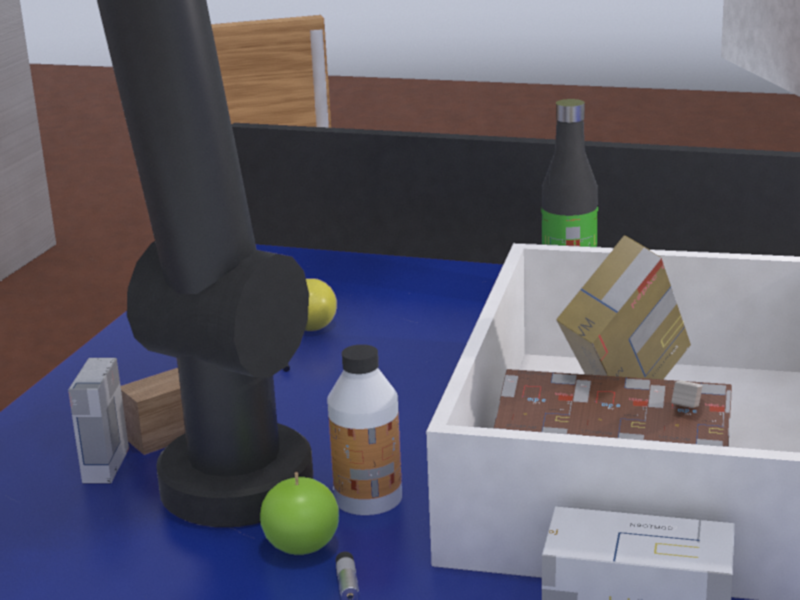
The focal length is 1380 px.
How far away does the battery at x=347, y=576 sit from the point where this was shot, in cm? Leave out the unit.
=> 105.4
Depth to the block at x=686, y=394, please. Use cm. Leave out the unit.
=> 112.6
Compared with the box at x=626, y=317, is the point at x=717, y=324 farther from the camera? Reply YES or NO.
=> YES
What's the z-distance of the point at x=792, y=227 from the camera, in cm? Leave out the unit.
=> 163.8
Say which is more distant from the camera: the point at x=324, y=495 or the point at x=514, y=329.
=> point at x=514, y=329
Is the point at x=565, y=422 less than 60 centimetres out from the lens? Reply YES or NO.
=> NO
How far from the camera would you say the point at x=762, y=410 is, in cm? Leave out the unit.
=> 129.5
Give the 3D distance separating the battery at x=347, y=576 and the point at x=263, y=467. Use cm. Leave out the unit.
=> 15.4
